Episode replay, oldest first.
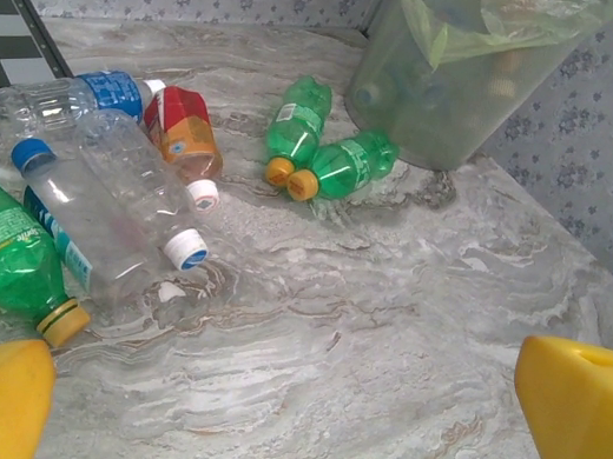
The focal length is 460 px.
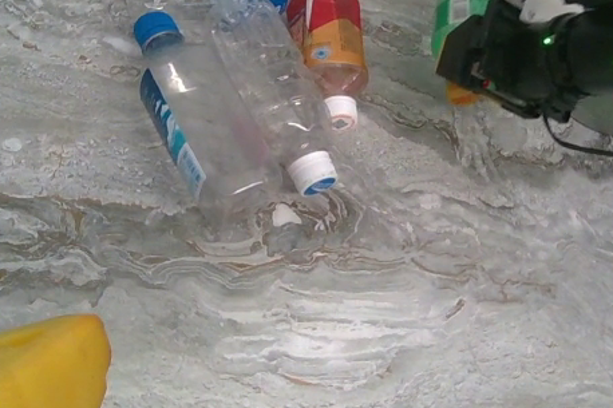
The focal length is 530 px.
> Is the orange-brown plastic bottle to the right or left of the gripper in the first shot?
left
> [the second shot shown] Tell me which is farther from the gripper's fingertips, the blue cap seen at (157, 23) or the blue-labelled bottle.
blue cap
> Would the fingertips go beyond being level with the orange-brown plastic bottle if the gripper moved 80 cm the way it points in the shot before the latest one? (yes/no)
yes
